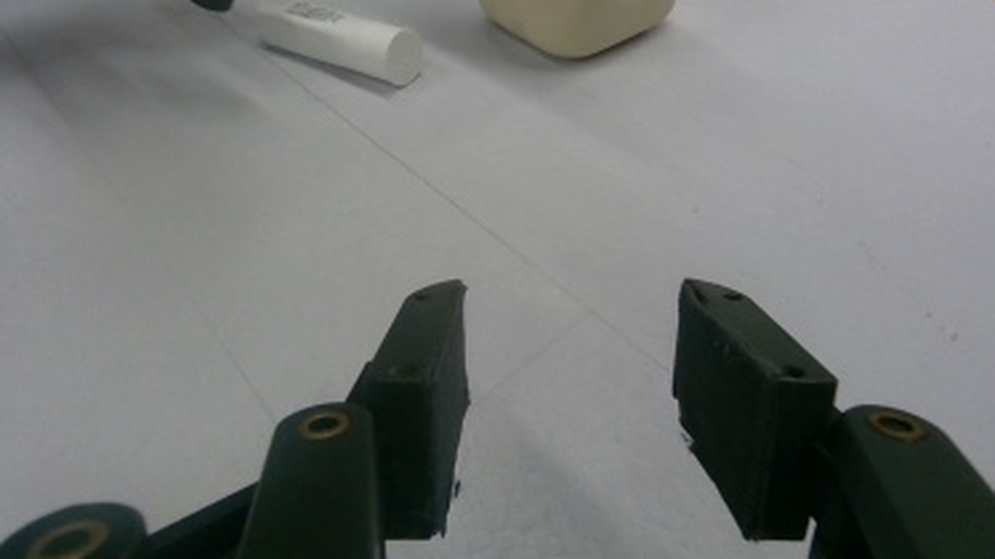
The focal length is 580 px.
Say the depth of the cup.
Answer:
24.6 centimeters
will need to grip the tube, how wide is it
Answer:
2.2 centimeters
From where this photo was taken, how far away is the tube?
Answer:
26.1 centimeters
